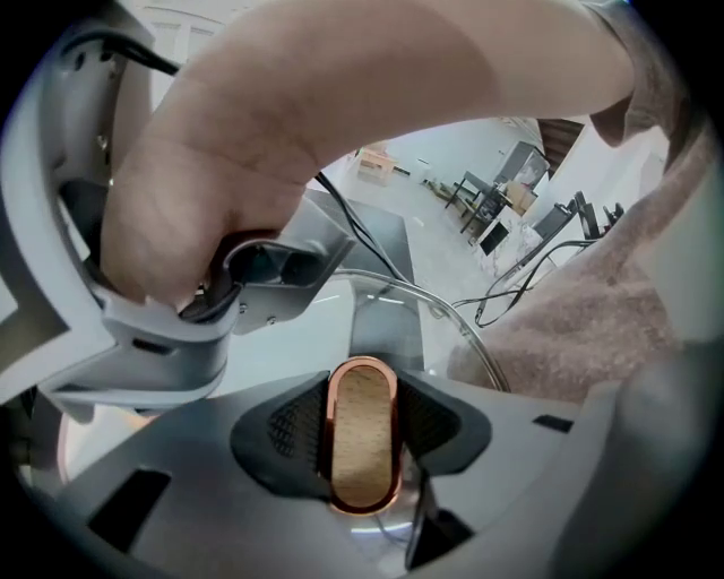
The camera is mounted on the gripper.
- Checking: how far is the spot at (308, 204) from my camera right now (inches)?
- 4.4 in
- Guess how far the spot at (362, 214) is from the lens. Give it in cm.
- 31.6 cm
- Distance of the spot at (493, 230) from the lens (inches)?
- 72.5 in
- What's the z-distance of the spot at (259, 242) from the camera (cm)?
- 7.3 cm
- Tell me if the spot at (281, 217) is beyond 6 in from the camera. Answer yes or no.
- no
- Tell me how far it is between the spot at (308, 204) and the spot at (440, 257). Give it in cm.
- 199.3 cm
